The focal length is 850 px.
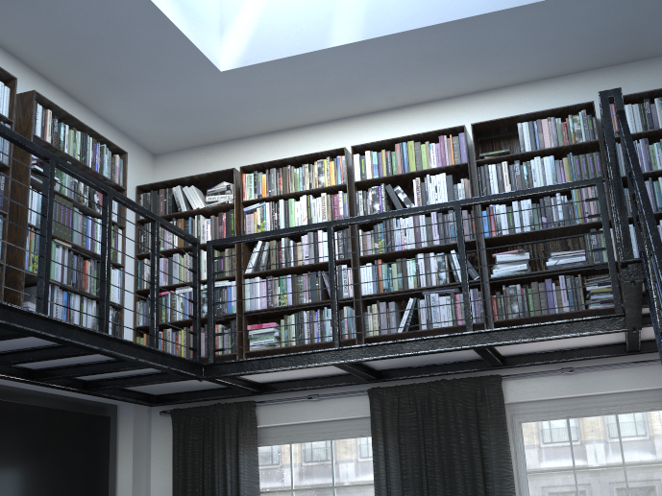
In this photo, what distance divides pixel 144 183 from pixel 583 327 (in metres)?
3.82

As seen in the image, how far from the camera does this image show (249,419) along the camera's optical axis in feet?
20.3

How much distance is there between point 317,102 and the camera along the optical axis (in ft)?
21.1

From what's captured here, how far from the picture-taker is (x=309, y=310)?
6254 millimetres

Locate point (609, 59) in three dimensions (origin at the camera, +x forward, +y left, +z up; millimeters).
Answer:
(5991, -1983, 1347)

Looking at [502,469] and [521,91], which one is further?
[521,91]

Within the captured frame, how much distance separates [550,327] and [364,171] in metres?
2.00

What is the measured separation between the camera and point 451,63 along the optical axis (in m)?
5.96

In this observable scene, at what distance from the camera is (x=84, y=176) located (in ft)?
14.9

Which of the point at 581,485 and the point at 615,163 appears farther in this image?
the point at 581,485

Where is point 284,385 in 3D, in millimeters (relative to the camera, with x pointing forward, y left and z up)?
(6216, 335, -1001)

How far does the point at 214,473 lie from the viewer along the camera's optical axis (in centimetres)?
617

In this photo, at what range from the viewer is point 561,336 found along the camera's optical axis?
15.6ft

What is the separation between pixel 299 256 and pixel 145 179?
163 cm

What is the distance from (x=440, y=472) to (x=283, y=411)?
1265mm

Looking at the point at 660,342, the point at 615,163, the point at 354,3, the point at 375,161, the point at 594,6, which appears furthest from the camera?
the point at 375,161

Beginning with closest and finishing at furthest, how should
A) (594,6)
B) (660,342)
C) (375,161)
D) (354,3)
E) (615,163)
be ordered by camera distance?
(660,342), (615,163), (594,6), (354,3), (375,161)

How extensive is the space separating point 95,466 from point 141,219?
1908 millimetres

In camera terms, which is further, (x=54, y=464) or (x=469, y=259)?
(x=469, y=259)

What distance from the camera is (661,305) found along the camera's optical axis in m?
2.94

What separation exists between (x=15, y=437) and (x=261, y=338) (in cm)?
174

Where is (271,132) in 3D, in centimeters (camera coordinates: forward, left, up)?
(690, 48, 93)

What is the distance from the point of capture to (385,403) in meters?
5.86
